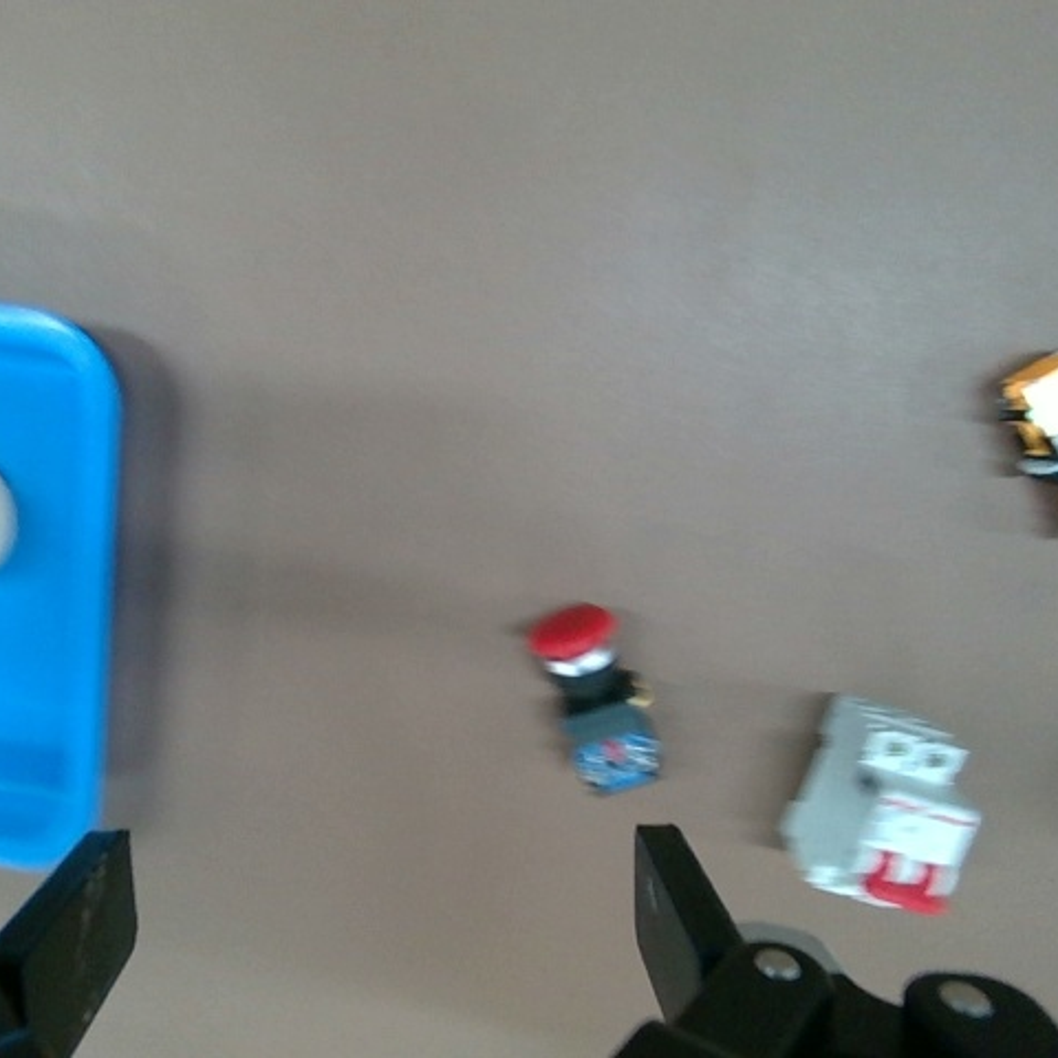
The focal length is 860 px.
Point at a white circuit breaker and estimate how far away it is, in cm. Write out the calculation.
Location: (878, 827)
Edges: (808, 779), (970, 842)
Size in the image = √((970 − 808)² + (842 − 779)²) = 174 px
Real size ≈ 7.0 cm
Depth = focal length × real size / size in the image = 860 × 7.0 / 174 = 34.6 cm
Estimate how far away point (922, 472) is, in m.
0.362
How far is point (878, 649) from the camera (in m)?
0.380
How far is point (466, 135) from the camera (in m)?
0.351
